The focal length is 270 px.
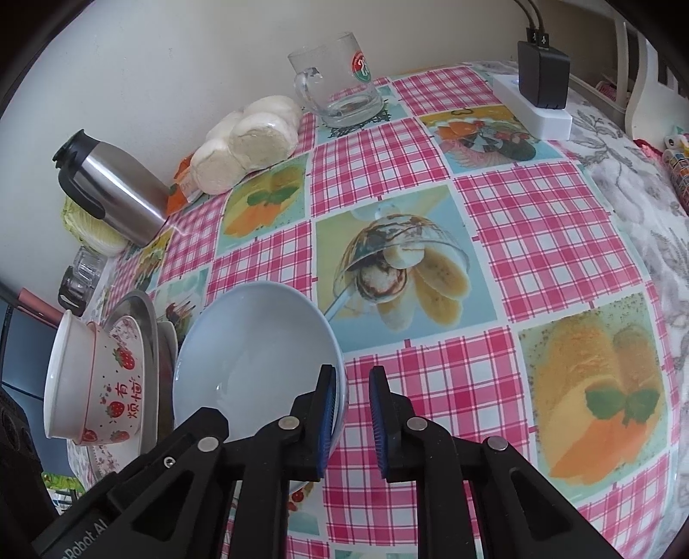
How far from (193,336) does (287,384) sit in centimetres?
6.9

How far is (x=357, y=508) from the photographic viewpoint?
0.12 metres

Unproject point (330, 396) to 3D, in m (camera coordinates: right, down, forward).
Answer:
(-0.007, 0.036, 0.099)

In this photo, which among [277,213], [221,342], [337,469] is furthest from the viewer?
[277,213]

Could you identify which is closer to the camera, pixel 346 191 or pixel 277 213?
pixel 346 191

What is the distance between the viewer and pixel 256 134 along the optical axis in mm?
238

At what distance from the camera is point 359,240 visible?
0.639ft

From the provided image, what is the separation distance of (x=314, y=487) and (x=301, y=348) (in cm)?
9.1

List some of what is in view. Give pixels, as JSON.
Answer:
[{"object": "charger", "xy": [538, 99]}, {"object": "strawberry bowl", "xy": [108, 387]}, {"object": "steel flask", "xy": [112, 193]}, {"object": "glass mug", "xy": [340, 90]}]

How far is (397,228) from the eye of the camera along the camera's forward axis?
187mm

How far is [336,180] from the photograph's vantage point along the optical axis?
8.94 inches

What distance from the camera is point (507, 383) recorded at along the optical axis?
122 millimetres

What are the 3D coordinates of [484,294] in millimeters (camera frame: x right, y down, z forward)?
(82, -5, 145)

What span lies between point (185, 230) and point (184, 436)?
0.32m

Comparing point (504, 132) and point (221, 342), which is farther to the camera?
point (504, 132)

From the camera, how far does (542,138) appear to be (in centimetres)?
16.7

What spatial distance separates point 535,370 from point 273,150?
1.067ft

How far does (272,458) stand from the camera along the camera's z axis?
0.202ft
